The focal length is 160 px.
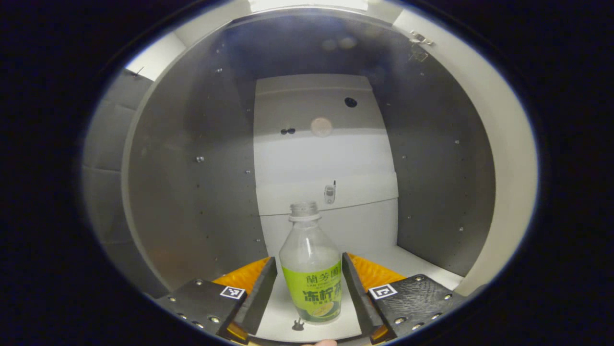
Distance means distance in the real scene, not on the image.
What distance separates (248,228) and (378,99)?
521 millimetres

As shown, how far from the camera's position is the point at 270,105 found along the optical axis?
383 millimetres

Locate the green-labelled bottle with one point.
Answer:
(312, 274)

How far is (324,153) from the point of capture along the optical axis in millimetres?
374

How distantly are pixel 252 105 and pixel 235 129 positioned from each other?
16.2 centimetres

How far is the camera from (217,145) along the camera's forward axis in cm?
19.1

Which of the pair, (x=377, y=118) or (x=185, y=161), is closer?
(x=185, y=161)

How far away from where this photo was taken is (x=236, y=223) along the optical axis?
0.223m

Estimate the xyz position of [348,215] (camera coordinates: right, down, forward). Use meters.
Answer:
(0.105, 0.116, 0.363)

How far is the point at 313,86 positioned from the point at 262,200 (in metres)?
0.397

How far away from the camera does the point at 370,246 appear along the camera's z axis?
14.18 inches

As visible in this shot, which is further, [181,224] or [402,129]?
[402,129]

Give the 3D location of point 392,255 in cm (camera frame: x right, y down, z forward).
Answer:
(23.0, 24.6, 31.0)

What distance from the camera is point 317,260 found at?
0.119 meters

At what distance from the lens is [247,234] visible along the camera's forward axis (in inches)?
10.02

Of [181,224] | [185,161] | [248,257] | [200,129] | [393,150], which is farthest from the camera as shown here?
[393,150]

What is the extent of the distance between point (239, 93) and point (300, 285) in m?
0.388

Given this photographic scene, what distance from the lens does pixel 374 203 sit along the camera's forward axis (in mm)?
368
